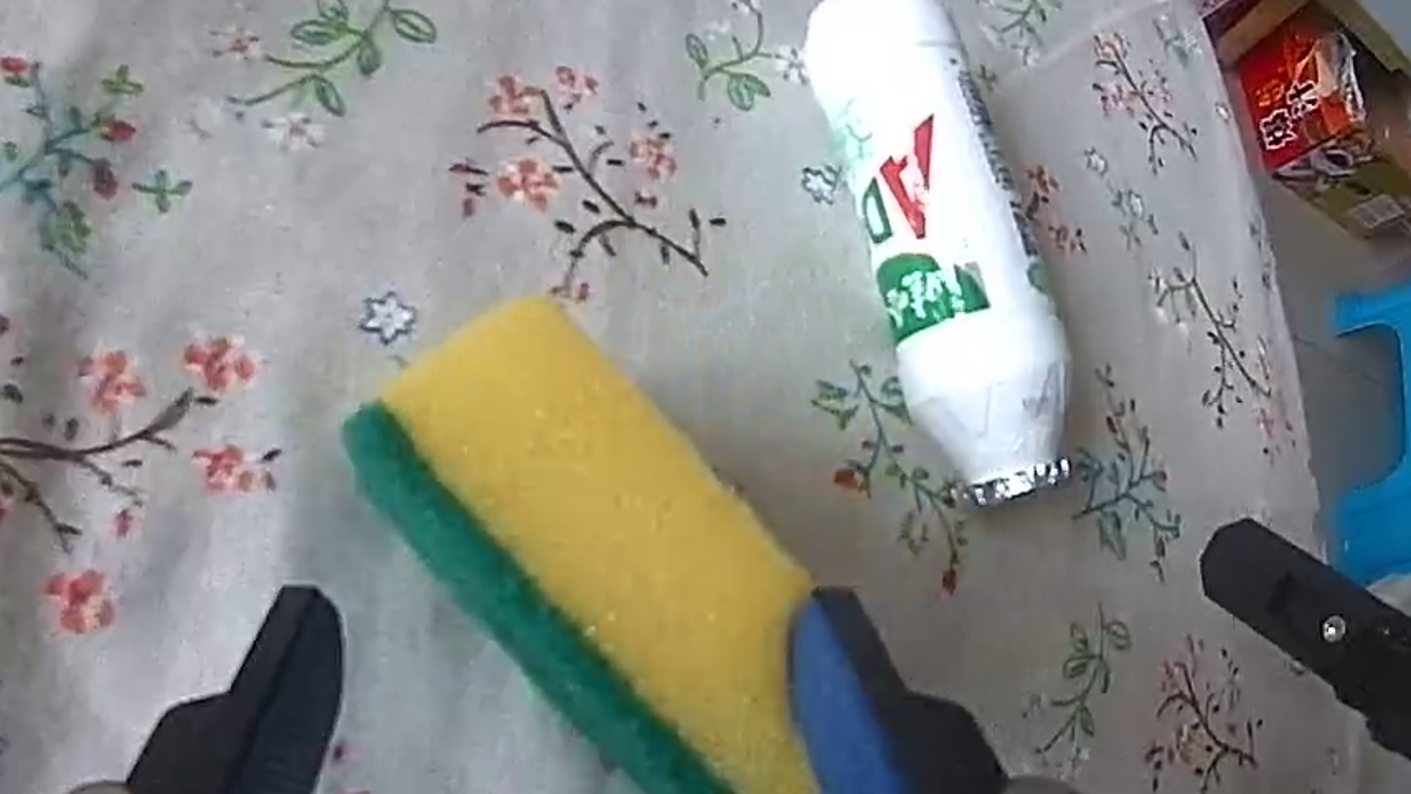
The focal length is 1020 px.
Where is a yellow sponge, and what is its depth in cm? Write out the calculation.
Pixel: (576, 522)
Edges: (544, 693), (747, 508)
Size in the image = sqrt((747 - 544)^2 + (693 - 508)^2) = 275 px
True size: about 3.8 cm
Distance = focal length * true size / size in the image = 1020 * 3.8 / 275 = 14.1 cm
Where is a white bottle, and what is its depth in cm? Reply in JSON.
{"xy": [979, 344], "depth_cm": 18.9}
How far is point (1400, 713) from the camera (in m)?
0.12
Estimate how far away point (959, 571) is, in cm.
20.5
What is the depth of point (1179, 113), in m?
0.30
